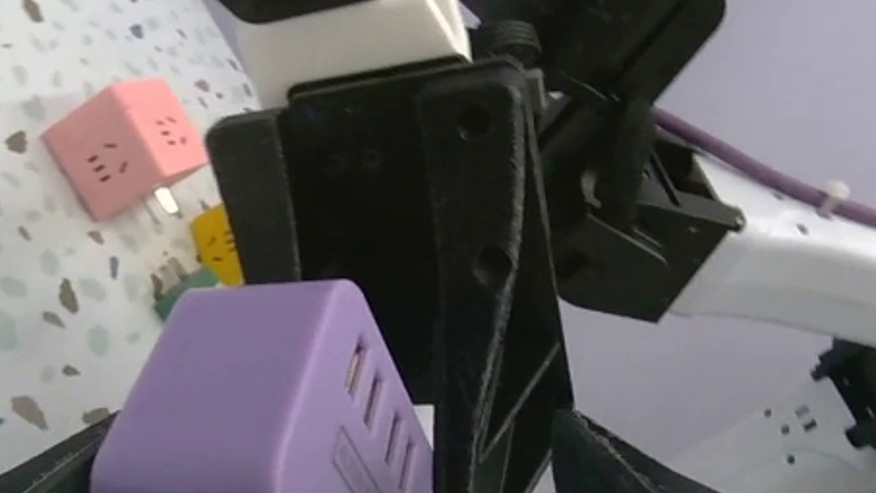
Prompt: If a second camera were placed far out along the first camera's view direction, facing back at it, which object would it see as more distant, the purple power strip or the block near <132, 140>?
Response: the purple power strip

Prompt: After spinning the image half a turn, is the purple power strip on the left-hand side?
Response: no

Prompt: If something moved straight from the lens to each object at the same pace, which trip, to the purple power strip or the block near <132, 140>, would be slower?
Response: the block

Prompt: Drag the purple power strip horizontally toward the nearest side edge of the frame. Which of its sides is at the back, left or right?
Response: right

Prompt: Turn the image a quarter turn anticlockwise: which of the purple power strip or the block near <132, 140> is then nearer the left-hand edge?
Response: the block

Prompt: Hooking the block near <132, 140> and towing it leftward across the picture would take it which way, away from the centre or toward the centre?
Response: away from the centre

